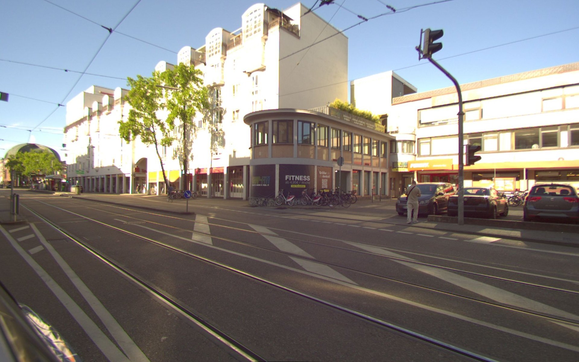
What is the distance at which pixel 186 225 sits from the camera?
12038mm

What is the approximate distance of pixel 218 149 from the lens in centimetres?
3345

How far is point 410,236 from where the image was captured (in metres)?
10.0

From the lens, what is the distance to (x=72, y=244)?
7.64 metres

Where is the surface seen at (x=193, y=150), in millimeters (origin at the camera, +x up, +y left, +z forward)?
(3560, 11468, 37537)

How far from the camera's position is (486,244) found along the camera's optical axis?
863cm

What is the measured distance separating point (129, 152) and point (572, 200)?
181 feet

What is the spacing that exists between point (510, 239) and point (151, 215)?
15871 millimetres

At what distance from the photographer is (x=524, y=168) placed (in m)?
24.0

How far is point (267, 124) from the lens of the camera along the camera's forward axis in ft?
70.8

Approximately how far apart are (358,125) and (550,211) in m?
18.2

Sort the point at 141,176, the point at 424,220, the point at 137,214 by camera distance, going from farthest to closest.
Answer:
the point at 141,176
the point at 137,214
the point at 424,220

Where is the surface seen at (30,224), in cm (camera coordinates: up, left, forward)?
(-166, 976, 1153)

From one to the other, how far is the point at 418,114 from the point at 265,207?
68.0 ft

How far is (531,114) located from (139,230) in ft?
100

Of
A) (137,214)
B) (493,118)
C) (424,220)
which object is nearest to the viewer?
(424,220)

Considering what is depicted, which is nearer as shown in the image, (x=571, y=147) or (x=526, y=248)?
(x=526, y=248)

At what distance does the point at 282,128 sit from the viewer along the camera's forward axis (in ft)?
81.0

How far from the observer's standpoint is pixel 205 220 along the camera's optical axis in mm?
13948

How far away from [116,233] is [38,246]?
88.1 inches

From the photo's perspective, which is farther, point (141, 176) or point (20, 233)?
point (141, 176)

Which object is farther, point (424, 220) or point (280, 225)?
point (424, 220)

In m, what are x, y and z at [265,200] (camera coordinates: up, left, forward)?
(-1.41, 1.35, 21.35)
